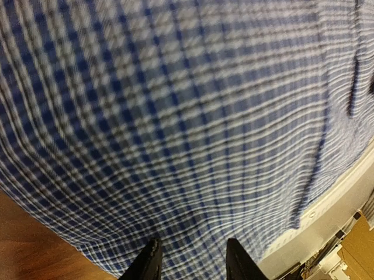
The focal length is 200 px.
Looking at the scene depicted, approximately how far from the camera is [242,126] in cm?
7.7

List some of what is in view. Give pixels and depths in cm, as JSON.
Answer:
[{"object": "cloth", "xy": [187, 128], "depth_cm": 7.0}]

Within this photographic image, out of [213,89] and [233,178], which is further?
[233,178]

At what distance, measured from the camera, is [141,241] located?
0.095 m

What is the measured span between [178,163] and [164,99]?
0.027 m

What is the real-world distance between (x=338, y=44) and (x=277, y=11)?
6.4 centimetres

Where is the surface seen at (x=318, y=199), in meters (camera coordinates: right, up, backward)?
(0.156, -0.067, -0.203)

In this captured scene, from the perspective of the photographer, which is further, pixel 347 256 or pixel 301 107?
pixel 347 256

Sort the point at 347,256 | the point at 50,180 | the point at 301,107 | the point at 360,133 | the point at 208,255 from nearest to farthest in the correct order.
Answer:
the point at 50,180, the point at 301,107, the point at 208,255, the point at 360,133, the point at 347,256

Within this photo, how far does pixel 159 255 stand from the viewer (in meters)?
0.087

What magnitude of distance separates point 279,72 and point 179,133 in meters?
0.049

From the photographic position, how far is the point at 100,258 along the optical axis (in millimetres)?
91

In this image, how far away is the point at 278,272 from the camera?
1.201 feet

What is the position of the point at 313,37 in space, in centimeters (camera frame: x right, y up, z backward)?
(5.8, 5.2, -7.2)

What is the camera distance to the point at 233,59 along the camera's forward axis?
0.065 meters

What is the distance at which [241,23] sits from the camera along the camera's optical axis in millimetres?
60

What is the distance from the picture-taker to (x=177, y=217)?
0.098 m

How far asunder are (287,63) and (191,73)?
0.145 feet
